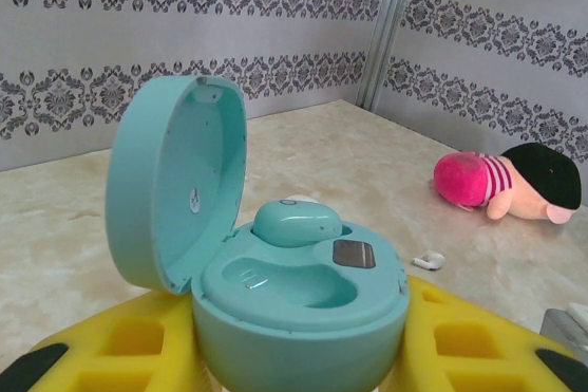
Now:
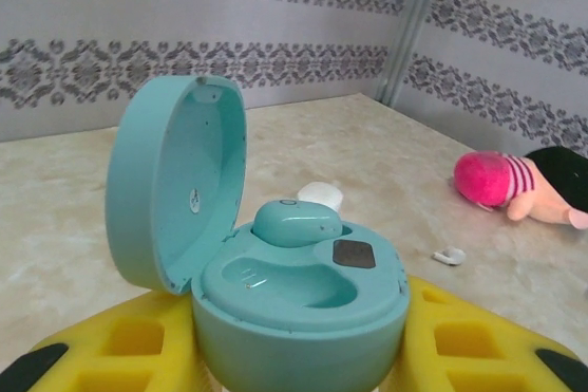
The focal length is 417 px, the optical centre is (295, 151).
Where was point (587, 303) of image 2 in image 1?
[567, 299]
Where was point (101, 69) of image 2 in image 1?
[75, 96]
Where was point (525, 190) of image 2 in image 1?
[503, 189]
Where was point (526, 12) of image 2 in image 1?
[497, 11]
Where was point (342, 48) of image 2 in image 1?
[319, 56]
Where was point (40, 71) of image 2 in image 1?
[12, 103]
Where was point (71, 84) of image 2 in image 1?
[44, 113]
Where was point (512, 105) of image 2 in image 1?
[490, 102]
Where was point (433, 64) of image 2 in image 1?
[411, 67]
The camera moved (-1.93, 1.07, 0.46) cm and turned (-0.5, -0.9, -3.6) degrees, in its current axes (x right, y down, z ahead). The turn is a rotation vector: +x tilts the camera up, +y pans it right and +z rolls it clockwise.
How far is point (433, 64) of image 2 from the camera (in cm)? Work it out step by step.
In image 1: (411, 67)
Lens distortion: small
Corrected for the turn = (411, 67) rotated by (0.5, 0.9, 3.6) degrees = (423, 71)
Disparity in x = 423 - 433 = -10 px
Pixels from centre = 423 - 295 = 128 px
Depth = (focal length * move right - pixels from centre * move ahead) / disparity = (417 * (-1.93) - 128 * 0.46) / (-10) = (-804.81 - 58.88) / (-10) = -863.69 / (-10) = 86.4 cm
